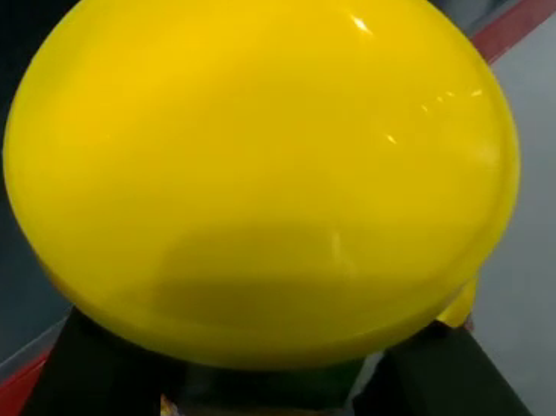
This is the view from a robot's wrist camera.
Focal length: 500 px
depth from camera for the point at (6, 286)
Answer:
12.8 in
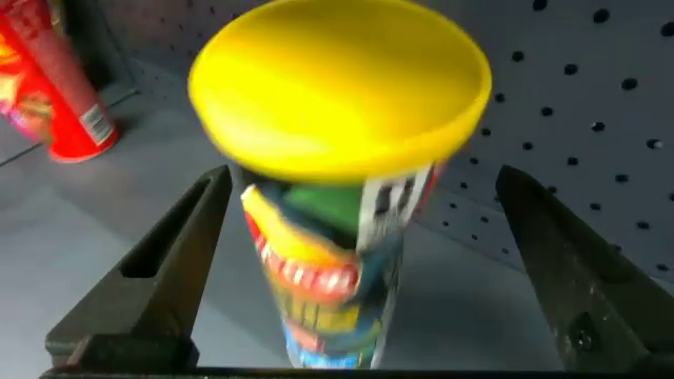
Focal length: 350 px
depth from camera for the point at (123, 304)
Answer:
2.8 in
